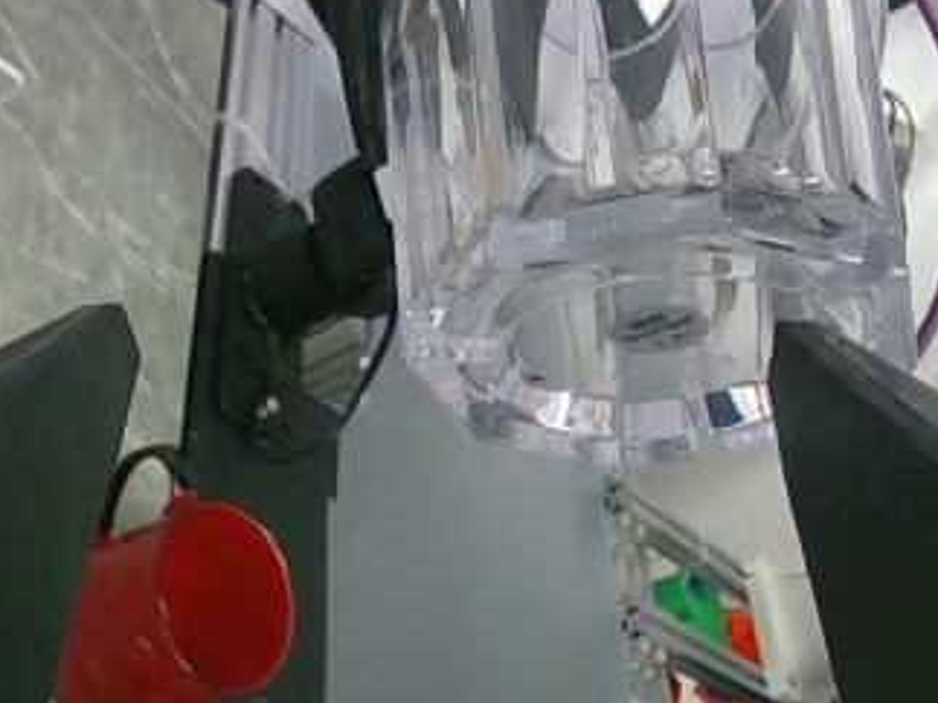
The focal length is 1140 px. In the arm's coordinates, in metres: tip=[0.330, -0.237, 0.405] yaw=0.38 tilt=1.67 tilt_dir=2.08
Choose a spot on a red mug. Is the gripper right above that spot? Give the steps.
Red mug: pixel (161, 623)
Spot straight below the gripper: (450, 337)
Gap right in the picture ≈ 0.184 m (measured in the arm's xy plane; from this camera angle, the point appears left of the landing spot)
Gap up in the picture ≈ 0.139 m (measured in the arm's xy plane; from this camera angle, the point appears below the landing spot)
Picture right, in the arm's axes = (cos(yaw), sin(yaw)) = (cos(0.38), sin(0.38)) = (0.929, 0.371)
Picture up, in the arm's axes = (-sin(yaw), cos(yaw)) = (-0.371, 0.929)
Move = gap right × picture right + gap up × picture up = 0.184 × (0.929, 0.371) + 0.139 × (-0.371, 0.929) = (0.119, 0.197) m
New position = tip + move = (0.330, -0.237) + (0.119, 0.197) = (0.449, -0.040) m
Length of the move = √(0.119² + 0.197²) = 0.230 m
Lined up (within 0.02 m)? 0.230 ≥ 0.02, so no
